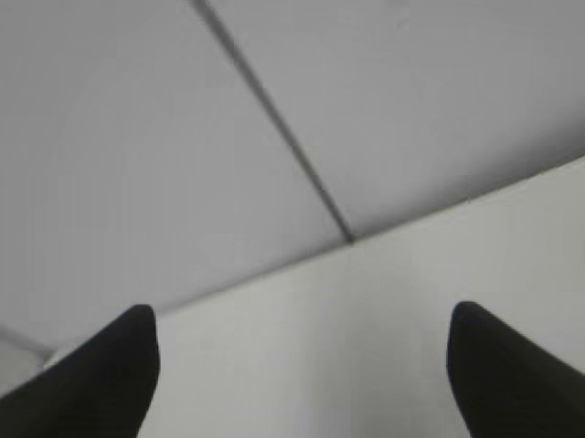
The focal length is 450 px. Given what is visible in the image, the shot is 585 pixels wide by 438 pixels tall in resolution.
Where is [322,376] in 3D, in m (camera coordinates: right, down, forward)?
(0.026, 0.151, 0.394)

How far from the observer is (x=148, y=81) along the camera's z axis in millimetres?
338

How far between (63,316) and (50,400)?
0.487 m

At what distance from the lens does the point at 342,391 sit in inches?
14.90

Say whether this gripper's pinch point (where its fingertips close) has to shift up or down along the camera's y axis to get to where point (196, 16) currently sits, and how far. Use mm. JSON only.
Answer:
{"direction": "up", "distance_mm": 164}

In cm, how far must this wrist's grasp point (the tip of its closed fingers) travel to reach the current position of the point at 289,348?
32.4

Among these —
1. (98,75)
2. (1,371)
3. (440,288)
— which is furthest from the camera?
(1,371)

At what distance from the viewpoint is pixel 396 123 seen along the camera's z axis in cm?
39.5

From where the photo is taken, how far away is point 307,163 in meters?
0.409

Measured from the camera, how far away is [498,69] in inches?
14.77

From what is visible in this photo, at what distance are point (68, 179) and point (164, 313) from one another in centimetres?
20.7

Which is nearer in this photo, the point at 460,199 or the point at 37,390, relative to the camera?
the point at 37,390

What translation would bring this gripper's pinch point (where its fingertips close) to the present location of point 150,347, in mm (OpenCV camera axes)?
(-38, 1, -7)

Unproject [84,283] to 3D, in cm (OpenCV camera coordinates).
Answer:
(-21.8, 8.3, 47.6)

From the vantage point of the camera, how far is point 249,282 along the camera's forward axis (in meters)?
0.508

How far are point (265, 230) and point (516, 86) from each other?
264mm

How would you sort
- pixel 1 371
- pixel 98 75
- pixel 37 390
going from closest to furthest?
pixel 37 390 → pixel 98 75 → pixel 1 371

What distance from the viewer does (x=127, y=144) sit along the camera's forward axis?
37.4 cm

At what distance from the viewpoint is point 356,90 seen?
366 millimetres

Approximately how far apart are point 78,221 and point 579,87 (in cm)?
47.1

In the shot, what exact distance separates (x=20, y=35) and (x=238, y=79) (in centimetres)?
14.9

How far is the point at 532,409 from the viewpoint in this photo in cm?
8.1

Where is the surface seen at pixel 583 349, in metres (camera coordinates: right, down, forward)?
(0.210, 0.105, 0.326)

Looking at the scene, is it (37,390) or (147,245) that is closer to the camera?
(37,390)

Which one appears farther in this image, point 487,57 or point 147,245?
point 147,245

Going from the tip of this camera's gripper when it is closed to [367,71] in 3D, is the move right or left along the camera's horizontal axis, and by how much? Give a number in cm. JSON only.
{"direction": "right", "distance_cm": 5.7}

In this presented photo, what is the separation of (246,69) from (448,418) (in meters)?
0.299
